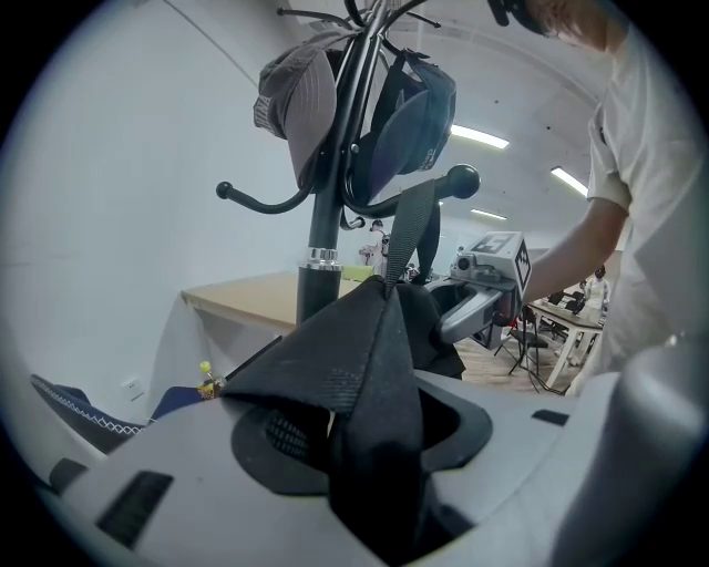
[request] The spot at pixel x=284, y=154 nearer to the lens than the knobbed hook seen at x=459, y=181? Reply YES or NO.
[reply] NO
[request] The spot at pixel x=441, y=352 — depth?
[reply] That's 15.7 cm.
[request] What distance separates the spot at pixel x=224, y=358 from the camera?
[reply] It's roughly 95.3 cm from the lens.
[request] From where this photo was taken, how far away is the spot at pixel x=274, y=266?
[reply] Looks like 147.8 cm.
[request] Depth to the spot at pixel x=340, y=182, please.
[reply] 15.1 cm.
